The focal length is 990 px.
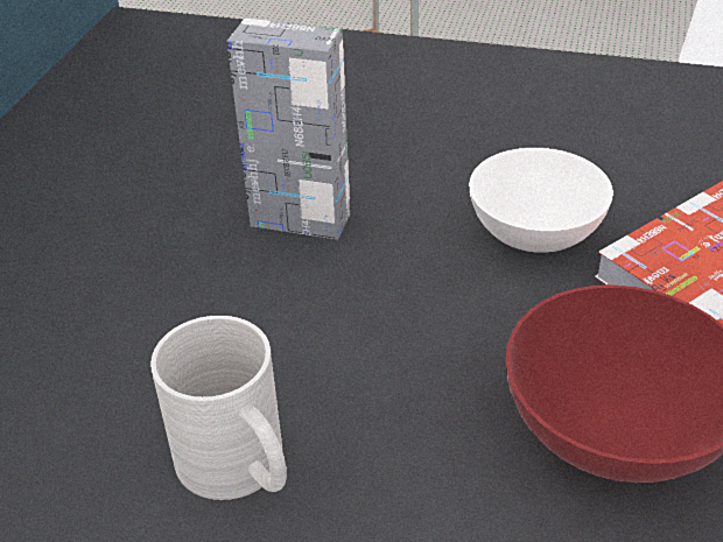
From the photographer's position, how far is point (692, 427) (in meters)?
0.687

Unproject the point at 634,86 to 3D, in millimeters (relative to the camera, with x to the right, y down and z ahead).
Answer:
(293, -197, 1058)

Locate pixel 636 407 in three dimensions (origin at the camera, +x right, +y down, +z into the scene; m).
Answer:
(0.197, 0.098, 0.709)

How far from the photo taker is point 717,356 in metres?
0.694

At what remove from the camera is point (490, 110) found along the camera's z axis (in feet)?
3.379

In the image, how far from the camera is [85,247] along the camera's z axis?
0.873m

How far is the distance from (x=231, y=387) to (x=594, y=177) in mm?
377

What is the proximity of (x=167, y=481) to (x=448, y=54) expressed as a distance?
0.640 metres

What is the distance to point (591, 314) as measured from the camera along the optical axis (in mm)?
733

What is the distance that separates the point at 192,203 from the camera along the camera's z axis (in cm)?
91.9

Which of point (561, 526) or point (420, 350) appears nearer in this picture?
point (561, 526)

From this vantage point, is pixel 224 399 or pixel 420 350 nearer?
pixel 224 399

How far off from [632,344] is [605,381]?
0.035 m

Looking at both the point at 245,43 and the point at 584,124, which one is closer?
the point at 245,43

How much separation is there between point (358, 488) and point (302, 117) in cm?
30.5

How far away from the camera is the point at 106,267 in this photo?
2.793 ft

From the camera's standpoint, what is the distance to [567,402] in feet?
2.340
